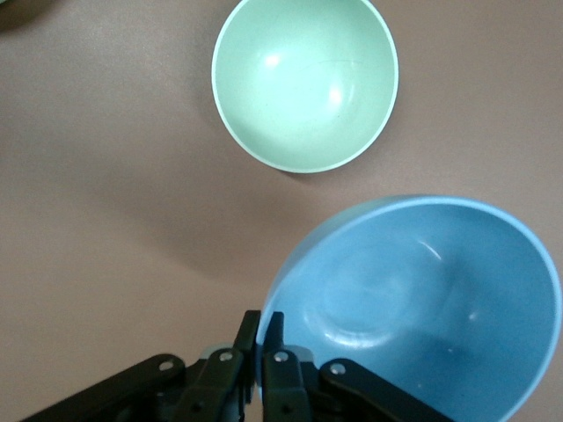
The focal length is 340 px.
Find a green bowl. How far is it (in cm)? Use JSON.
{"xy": [305, 69], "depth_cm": 28.8}
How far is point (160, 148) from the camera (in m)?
0.301
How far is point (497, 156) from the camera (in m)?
0.323
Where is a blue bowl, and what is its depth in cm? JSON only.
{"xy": [435, 290], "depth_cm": 19.3}
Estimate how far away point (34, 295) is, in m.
0.322
